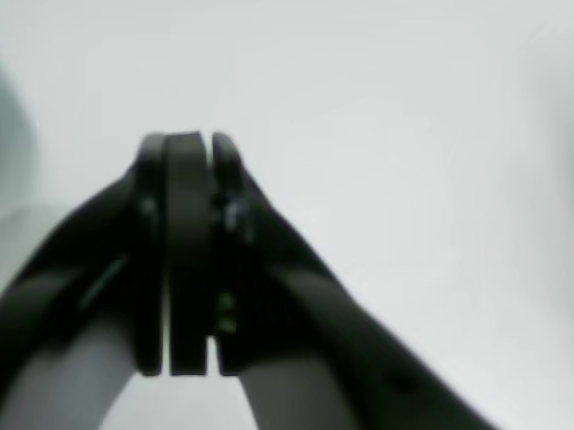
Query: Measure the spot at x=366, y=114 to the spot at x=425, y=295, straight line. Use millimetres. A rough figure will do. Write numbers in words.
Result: sixty-two millimetres
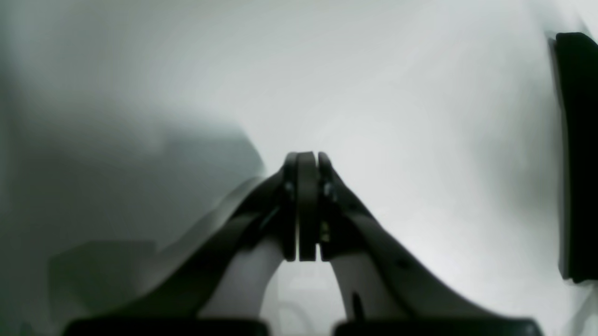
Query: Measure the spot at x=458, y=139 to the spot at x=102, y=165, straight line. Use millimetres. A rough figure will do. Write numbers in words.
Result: two hundred twenty-six millimetres
